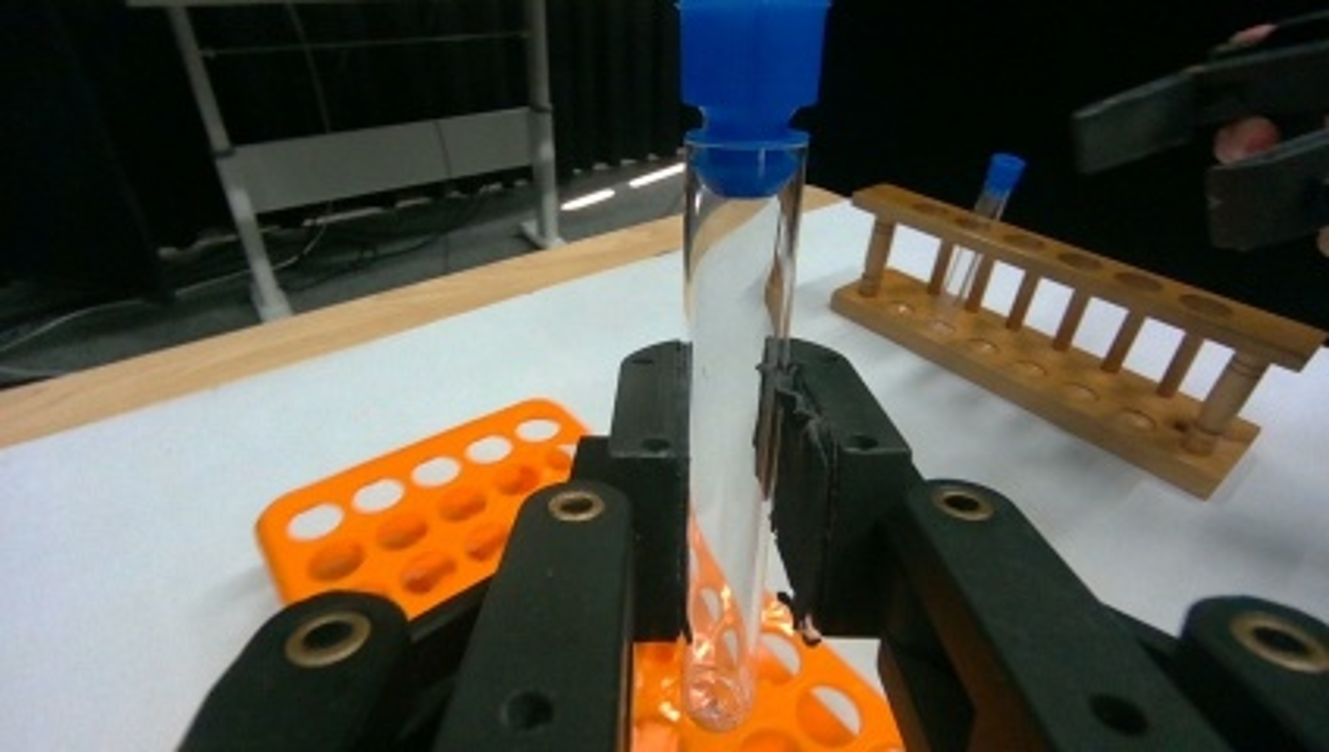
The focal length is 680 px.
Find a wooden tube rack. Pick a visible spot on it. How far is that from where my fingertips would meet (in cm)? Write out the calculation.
Where the fingertips would meet: at (722, 422), depth ≈ 11.4 cm
Wooden tube rack: at (1170, 430), depth ≈ 35.8 cm
Ahead = object depth - fingertip depth = 35.8 - 11.4 = 24.4 cm
Right of the fingertips ≈ 25.8 cm
Down from the fingertips ≈ 2.1 cm
Straight-line distance = √(ahead² + right² + down²) = √(24.4² + 25.8² + 2.1²) = 35.6 cm
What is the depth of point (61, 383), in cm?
40.5
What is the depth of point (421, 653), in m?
0.065
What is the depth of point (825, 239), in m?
0.584
